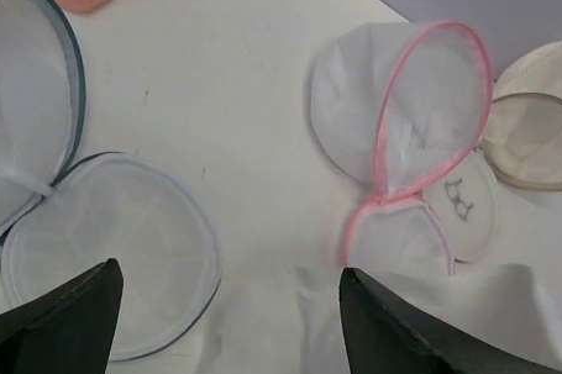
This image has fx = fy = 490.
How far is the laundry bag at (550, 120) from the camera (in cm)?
65.6
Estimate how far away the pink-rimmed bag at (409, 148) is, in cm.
52.0
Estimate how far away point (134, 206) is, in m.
0.390
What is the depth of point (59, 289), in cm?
11.8
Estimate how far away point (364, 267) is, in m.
0.511
